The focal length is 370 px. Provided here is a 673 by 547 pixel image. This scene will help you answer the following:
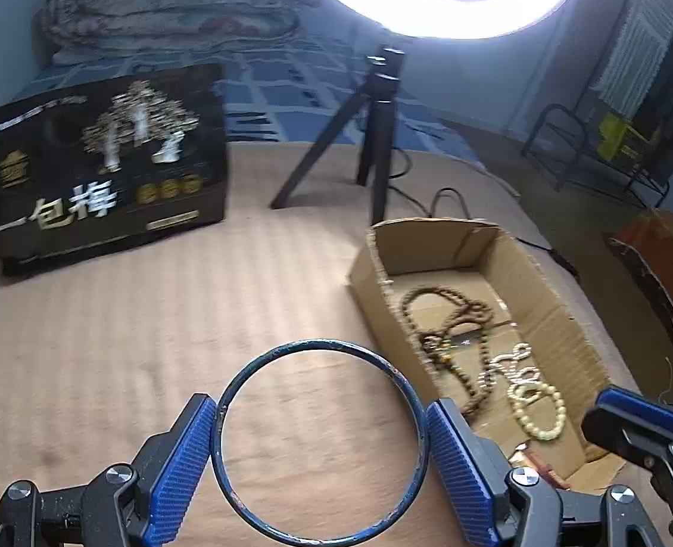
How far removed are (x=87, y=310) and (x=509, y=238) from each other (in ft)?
1.298

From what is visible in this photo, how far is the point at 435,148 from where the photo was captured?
2.100 feet

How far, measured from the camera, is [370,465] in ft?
0.731

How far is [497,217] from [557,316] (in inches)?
9.33

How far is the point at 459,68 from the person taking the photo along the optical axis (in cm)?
161.1

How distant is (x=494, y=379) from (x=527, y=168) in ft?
5.797

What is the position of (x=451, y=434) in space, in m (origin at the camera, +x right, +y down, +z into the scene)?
(0.033, 0.044, 0.092)

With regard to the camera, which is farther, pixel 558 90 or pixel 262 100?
pixel 558 90

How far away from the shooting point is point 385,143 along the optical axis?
0.326 meters

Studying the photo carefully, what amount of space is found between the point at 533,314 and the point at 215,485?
1.033 feet

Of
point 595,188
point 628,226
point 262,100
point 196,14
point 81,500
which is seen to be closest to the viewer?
point 81,500

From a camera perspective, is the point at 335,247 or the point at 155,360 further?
the point at 335,247

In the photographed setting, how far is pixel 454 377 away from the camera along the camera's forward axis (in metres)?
0.285

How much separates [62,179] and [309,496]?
301 millimetres

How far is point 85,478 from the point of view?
0.164 m

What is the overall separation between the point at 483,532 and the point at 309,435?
0.182 metres

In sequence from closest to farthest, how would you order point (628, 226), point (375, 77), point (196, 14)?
point (375, 77) < point (196, 14) < point (628, 226)

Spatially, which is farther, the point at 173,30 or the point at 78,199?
the point at 173,30

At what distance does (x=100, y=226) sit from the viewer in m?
0.266

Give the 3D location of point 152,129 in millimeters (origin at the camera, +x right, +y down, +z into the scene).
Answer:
(-149, -122, 260)

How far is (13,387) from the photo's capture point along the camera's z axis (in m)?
0.183

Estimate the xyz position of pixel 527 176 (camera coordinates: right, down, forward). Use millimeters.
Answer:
(946, -494, 1605)

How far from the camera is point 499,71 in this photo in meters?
1.645
